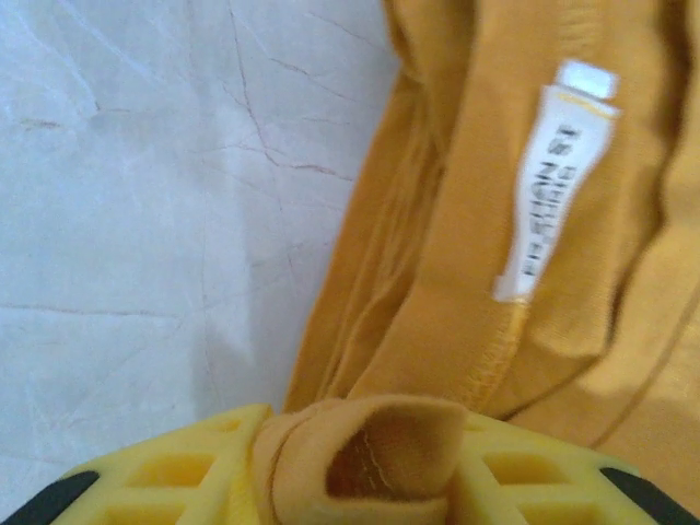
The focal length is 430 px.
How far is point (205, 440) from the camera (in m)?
0.072
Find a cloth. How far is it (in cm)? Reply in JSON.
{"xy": [592, 365], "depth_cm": 11.1}
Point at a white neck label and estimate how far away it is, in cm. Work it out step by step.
Pixel: (570, 139)
Edges: (521, 300), (590, 66)
Size in the image = √((590 - 521)² + (300 - 66)²) = 244 px
Real size ≈ 6.0 cm
Distance from the camera = focal length · real size / size in the image = 430 · 6.0 / 244 = 10.6 cm
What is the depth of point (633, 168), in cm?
11.3
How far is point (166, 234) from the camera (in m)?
0.114
